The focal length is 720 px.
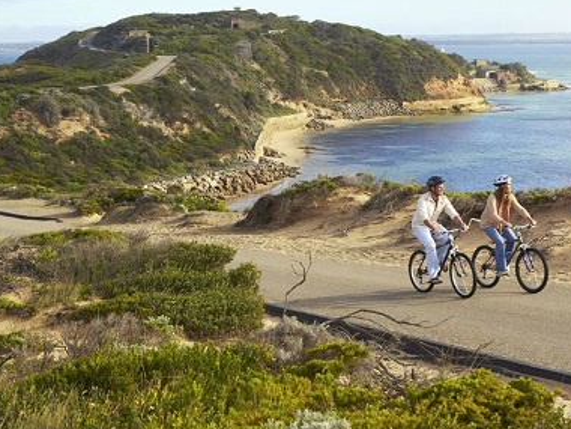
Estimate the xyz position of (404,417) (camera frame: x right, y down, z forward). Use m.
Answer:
(0.90, 1.53, 5.48)

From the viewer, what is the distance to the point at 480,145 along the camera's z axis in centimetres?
7413

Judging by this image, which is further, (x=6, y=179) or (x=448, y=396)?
(x=6, y=179)

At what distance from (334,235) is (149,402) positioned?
13.5 meters

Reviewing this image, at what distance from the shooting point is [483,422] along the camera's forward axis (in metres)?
5.62

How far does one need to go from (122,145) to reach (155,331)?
51.9 m

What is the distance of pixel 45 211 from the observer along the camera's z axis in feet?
96.9

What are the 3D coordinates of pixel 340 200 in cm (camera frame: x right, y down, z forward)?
(161, -40, 2133)

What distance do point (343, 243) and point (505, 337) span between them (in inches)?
345

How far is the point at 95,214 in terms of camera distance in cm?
2844

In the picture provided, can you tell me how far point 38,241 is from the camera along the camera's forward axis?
14.7 metres

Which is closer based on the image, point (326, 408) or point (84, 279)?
point (326, 408)

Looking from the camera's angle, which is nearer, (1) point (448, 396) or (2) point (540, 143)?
(1) point (448, 396)

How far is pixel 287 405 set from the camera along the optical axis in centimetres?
572

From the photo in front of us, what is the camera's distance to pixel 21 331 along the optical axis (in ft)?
31.5

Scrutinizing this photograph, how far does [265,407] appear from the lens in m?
5.70

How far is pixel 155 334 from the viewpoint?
8.69m

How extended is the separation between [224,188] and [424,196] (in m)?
40.5

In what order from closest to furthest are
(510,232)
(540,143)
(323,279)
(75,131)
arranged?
(510,232) → (323,279) → (75,131) → (540,143)

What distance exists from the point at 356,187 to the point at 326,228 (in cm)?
225

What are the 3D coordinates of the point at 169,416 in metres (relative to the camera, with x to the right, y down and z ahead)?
(-0.89, 1.53, 5.46)

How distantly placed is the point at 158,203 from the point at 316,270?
45.5ft

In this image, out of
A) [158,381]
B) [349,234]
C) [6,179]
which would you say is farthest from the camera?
[6,179]
